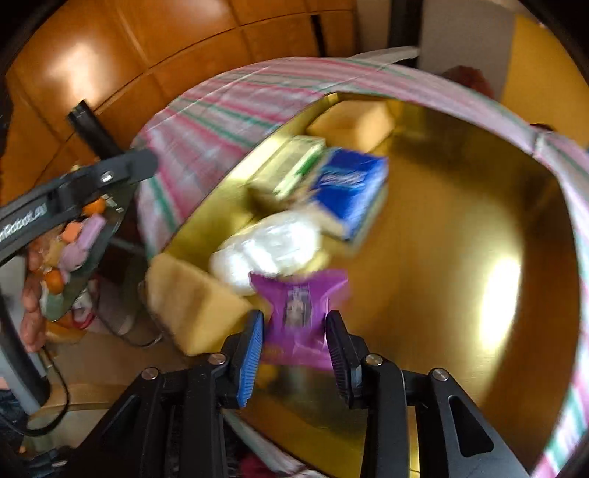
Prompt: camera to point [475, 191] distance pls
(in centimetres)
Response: 15.4

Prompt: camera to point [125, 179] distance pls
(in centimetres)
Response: 9.1

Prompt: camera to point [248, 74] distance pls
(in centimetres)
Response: 47.0

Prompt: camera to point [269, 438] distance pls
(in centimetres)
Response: 10.8

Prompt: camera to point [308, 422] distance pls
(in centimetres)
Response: 11.0

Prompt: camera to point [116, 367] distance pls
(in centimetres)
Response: 68.8

